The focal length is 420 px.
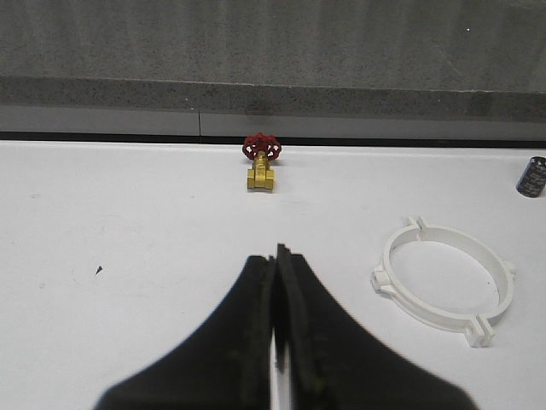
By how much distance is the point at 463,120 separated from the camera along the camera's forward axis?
61.0 centimetres

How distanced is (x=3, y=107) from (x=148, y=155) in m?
0.202

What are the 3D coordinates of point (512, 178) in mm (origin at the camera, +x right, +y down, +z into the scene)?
(326, -10, 576)

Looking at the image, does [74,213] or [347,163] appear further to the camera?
[347,163]

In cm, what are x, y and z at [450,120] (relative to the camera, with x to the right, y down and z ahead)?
(25.5, -9.4, 61.0)

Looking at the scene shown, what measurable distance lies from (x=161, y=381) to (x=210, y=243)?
0.408m

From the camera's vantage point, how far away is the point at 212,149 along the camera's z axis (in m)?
0.602

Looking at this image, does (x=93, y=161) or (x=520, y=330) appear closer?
(x=520, y=330)

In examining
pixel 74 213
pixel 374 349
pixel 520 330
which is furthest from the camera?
pixel 74 213

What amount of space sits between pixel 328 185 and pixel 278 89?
0.144m

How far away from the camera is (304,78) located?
1.873ft

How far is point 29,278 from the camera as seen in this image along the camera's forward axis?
415 mm

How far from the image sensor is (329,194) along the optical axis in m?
0.538

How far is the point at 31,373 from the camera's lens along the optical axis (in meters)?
0.342

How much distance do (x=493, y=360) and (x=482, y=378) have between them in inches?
0.92

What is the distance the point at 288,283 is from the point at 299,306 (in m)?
0.013

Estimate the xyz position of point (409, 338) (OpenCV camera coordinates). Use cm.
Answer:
(12.4, 13.9, 38.4)

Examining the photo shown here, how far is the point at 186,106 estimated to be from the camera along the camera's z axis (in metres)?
0.566

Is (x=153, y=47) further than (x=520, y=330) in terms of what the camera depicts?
Yes

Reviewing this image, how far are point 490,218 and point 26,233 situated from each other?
0.536m

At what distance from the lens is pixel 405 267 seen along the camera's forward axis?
45.1cm

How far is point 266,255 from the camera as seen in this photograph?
0.453m

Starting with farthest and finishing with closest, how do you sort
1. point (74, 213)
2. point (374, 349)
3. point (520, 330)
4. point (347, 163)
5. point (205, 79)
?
point (347, 163), point (205, 79), point (74, 213), point (520, 330), point (374, 349)
